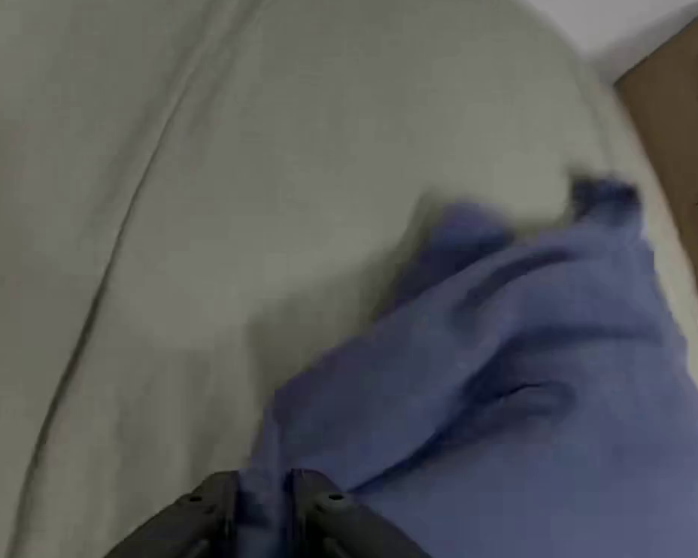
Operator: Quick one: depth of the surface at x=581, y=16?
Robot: approximately 78.7 centimeters
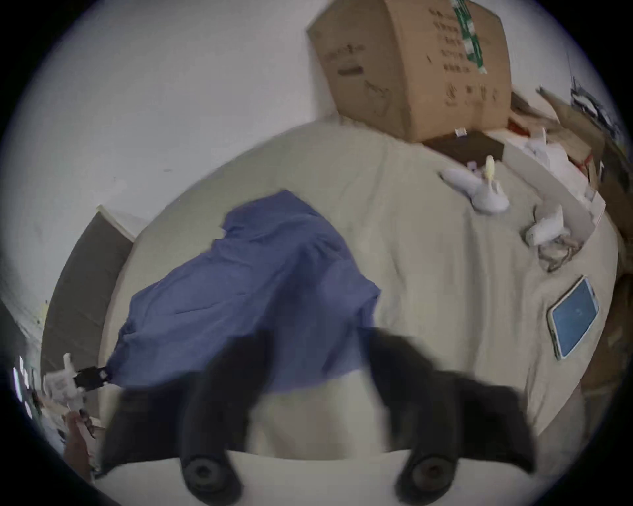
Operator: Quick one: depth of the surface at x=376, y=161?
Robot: approximately 36.6 centimeters
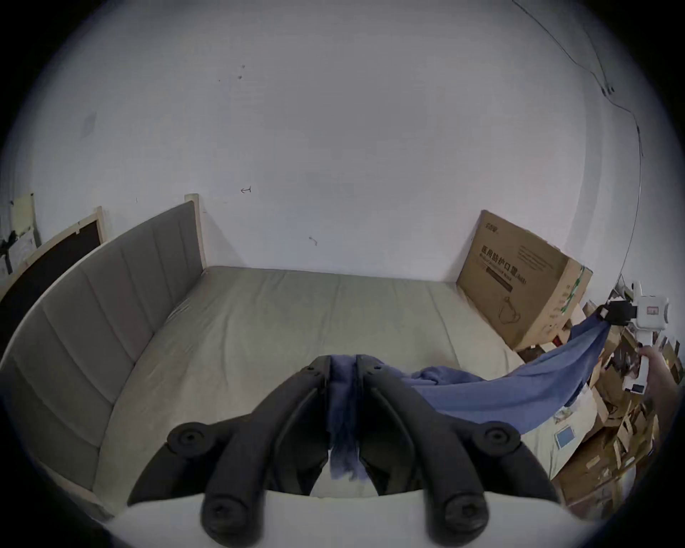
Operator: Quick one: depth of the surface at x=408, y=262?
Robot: approximately 108.5 centimeters
